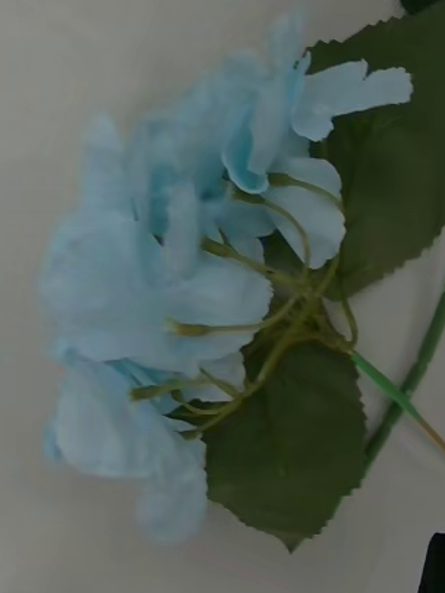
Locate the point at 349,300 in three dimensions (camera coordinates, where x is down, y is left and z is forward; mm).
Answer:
(2, -51, 242)

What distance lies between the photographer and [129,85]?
0.21 m

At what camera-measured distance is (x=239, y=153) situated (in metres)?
0.15

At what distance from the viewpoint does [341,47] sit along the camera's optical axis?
206 mm

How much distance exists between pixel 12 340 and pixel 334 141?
0.15 metres

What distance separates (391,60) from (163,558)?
236mm

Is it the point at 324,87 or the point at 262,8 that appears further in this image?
the point at 262,8

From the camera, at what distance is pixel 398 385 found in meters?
0.26

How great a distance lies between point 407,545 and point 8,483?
18.8cm

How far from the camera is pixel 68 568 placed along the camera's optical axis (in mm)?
275

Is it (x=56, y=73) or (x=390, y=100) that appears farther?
(x=56, y=73)

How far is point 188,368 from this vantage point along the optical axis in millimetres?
176

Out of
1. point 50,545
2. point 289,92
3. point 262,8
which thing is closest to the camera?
point 289,92

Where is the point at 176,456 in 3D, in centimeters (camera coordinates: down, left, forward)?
(5.4, 1.6, 19.5)

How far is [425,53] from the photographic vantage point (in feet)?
0.67

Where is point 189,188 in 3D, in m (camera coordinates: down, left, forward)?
(-0.030, 0.009, 0.160)

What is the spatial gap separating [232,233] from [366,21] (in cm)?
10.4

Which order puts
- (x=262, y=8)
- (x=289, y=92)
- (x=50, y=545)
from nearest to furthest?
(x=289, y=92) < (x=262, y=8) < (x=50, y=545)

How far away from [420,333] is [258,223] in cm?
10.9

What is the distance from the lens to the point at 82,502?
0.26 m

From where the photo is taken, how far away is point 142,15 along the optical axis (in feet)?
0.68

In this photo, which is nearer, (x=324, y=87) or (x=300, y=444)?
(x=324, y=87)

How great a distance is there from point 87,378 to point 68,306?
0.03 metres
